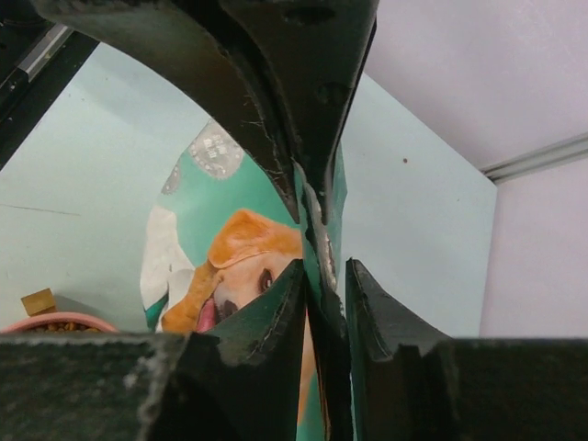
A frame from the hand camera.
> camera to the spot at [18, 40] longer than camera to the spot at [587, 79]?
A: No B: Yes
A
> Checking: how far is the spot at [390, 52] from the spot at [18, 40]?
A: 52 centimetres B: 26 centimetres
A
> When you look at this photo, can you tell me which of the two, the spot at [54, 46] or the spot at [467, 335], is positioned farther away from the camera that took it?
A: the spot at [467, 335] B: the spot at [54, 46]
A
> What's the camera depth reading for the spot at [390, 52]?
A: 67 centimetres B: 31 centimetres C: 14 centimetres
A
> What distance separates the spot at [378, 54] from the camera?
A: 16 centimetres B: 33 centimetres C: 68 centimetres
C
